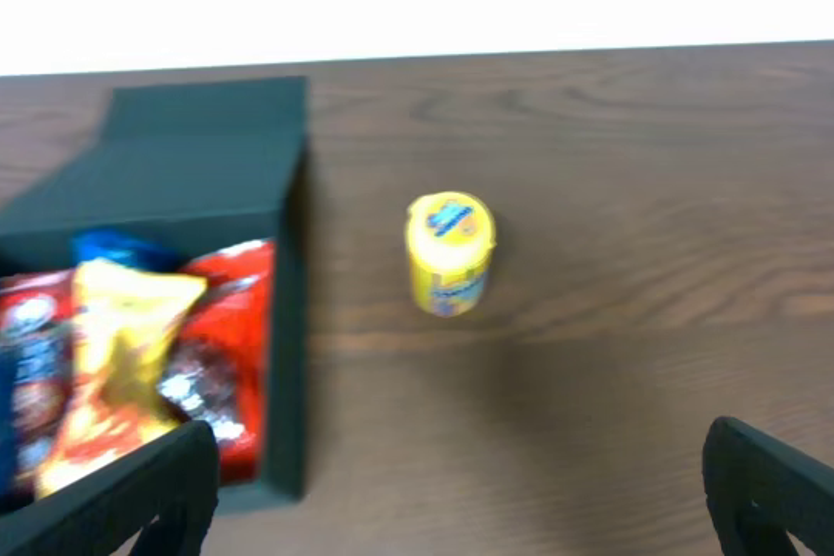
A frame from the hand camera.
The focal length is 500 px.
How wide is the lid seen at (450, 226), so I know how far to open the claw?
Answer:
57 mm.
Estimate how far the box seen at (183, 179) lies from the lid seen at (450, 226) in the physical scene.
Answer:
220 mm.
Say the depth of the box.
Answer:
385 mm.
